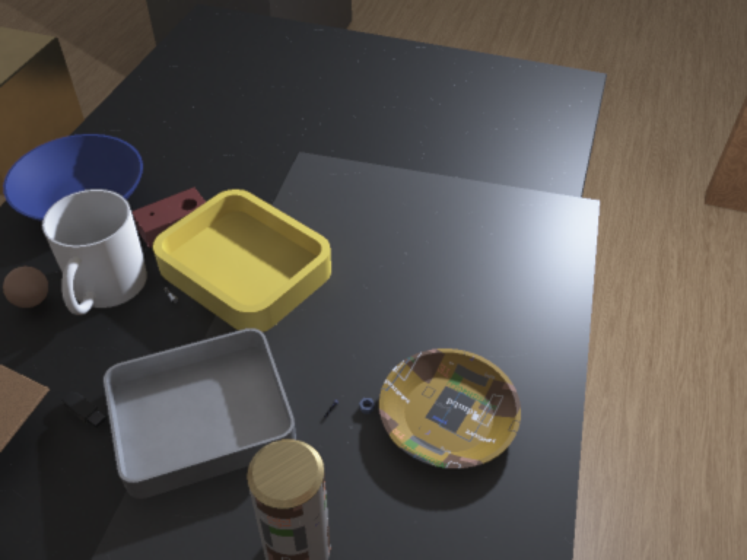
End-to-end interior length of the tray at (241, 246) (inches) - 6 inches
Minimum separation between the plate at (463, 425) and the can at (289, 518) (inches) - 4 inches
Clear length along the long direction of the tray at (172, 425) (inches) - 6 inches
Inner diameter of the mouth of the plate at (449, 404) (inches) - 5 inches
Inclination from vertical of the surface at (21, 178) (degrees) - 38 deg
